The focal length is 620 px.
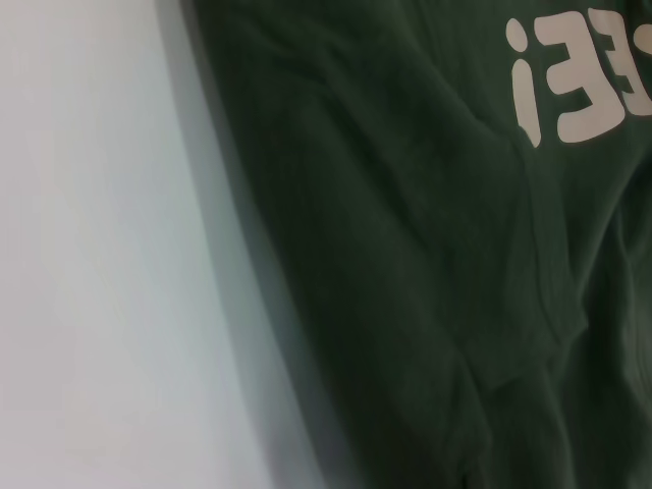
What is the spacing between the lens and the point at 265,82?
0.553ft

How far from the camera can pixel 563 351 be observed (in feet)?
0.764

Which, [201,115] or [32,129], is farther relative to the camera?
[201,115]

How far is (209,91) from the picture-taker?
0.565 feet

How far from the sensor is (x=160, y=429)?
0.156m

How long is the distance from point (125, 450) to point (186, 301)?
3.9cm

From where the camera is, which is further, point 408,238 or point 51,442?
point 408,238

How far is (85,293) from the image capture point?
0.149m

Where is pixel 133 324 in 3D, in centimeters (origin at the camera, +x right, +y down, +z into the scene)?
(-4.6, 1.9, 15.5)

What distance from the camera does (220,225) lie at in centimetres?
17.0

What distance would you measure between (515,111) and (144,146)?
0.487 ft

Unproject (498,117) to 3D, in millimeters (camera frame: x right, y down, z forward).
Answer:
(65, -48, 228)

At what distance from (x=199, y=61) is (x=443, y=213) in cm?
8.4

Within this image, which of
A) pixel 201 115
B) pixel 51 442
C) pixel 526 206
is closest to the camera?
pixel 51 442

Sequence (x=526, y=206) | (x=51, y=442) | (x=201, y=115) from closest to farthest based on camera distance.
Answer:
(x=51, y=442)
(x=201, y=115)
(x=526, y=206)

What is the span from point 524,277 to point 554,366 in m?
0.040

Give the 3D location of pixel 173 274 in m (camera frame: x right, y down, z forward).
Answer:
(-0.038, 0.007, 0.161)

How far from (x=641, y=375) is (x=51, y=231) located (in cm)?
22.0

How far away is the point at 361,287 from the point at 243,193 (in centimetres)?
4.3

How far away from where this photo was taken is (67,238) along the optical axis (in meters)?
0.148

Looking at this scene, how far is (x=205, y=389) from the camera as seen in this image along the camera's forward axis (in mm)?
163

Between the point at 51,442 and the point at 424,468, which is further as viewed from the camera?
the point at 424,468

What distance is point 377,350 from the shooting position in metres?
0.182
